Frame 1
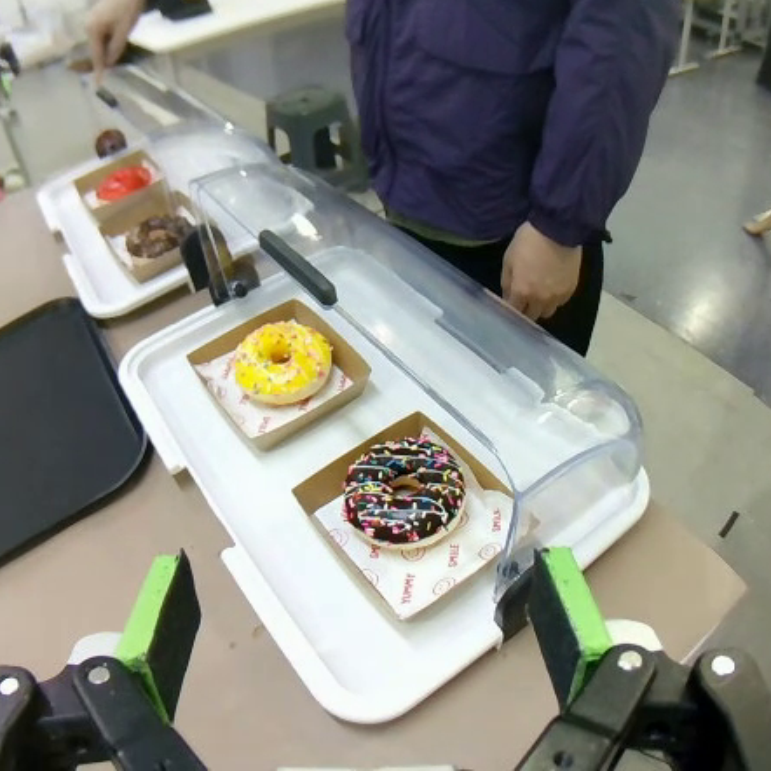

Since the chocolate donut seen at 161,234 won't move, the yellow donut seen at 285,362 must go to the left in the image to meet it.
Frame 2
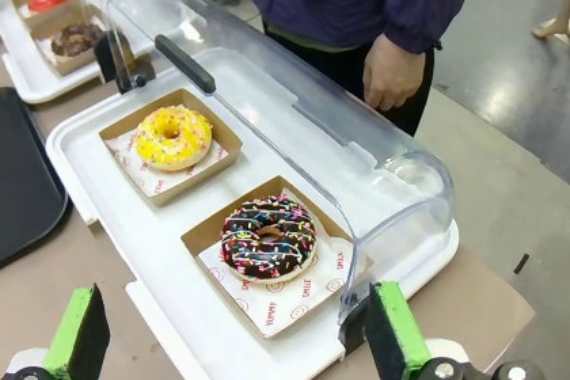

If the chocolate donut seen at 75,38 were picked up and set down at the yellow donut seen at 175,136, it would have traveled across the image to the right.
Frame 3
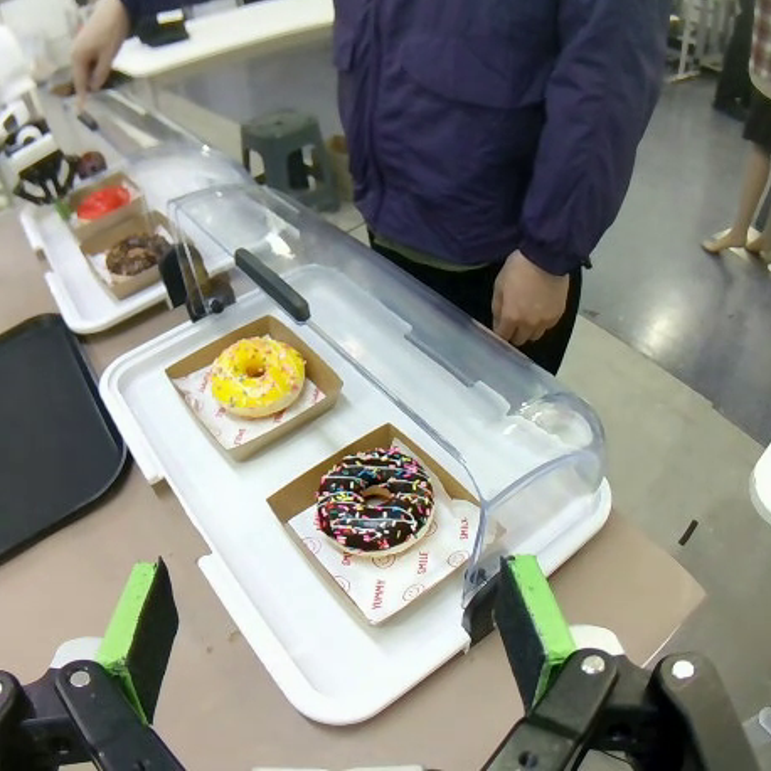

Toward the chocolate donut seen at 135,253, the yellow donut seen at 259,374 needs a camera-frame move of 8 inches to the left, 7 inches up and 7 inches forward.
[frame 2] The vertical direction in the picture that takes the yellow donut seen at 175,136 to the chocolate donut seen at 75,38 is up.
